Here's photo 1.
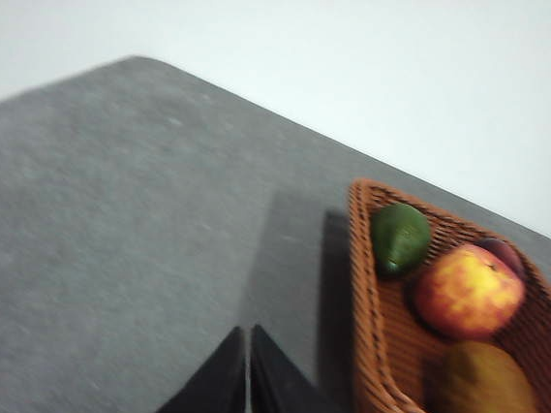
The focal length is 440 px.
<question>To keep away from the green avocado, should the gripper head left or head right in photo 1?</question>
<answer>left</answer>
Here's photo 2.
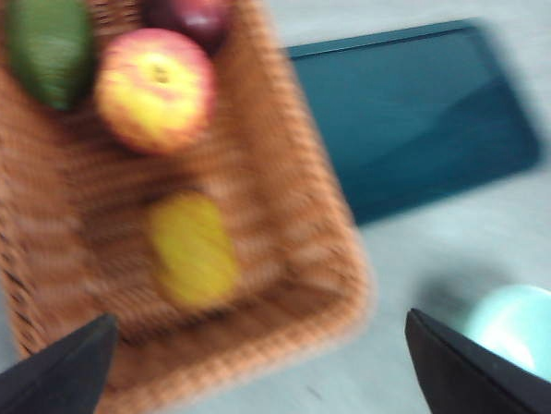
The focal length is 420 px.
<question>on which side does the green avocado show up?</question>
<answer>left</answer>
